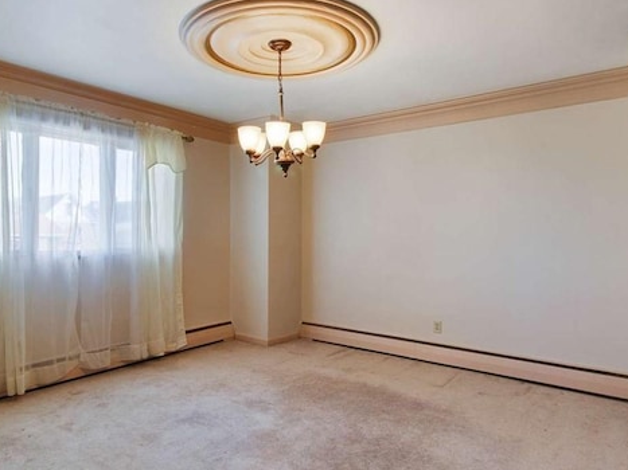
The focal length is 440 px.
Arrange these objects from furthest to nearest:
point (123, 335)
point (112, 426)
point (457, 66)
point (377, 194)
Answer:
point (377, 194) → point (123, 335) → point (457, 66) → point (112, 426)

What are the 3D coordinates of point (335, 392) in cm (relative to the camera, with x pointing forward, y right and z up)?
(350, 16, -125)

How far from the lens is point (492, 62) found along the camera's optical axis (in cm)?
335

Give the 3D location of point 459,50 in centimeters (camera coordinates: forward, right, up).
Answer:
(311, 98, 126)

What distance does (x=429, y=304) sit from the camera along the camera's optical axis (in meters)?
4.50

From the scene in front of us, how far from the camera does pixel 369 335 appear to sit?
4.86 m

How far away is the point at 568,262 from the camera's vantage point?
3799 mm

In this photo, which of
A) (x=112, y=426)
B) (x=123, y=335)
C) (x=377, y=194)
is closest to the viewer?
(x=112, y=426)

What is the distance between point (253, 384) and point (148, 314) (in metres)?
1.32

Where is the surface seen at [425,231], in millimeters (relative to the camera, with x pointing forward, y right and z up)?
(4532, 1112, 31)

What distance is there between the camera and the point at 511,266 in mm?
4060

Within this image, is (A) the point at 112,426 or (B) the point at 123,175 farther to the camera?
(B) the point at 123,175

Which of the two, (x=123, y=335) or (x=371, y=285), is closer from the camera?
(x=123, y=335)

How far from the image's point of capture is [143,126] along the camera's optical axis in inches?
163

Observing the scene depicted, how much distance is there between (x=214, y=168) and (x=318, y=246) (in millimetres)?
1520

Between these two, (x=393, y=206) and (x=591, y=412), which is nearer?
(x=591, y=412)

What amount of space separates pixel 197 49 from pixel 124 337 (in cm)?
270

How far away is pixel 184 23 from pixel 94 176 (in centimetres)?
184

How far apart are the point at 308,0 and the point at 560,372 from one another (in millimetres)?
3448

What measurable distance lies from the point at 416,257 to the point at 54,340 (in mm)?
3423

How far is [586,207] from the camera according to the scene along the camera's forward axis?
3.73 m

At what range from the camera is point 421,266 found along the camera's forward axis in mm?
4552

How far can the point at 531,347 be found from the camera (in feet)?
12.9
